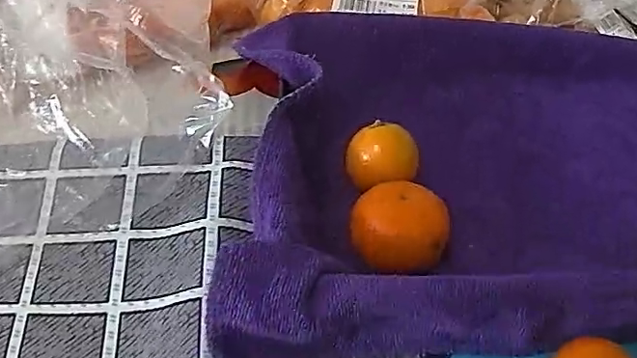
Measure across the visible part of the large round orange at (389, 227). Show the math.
Actual span ≈ 4.1 cm
Opposite edges: (349, 227), (450, 227)
Span in pixels = 450 − 349 = 101 px
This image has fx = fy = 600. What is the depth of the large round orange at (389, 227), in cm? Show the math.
Depth = focal length × actual span / span in pixels = 600 × 4.1 / 101 = 24.4 cm
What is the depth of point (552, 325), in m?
0.216
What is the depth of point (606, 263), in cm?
25.7
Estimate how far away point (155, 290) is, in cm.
24.0
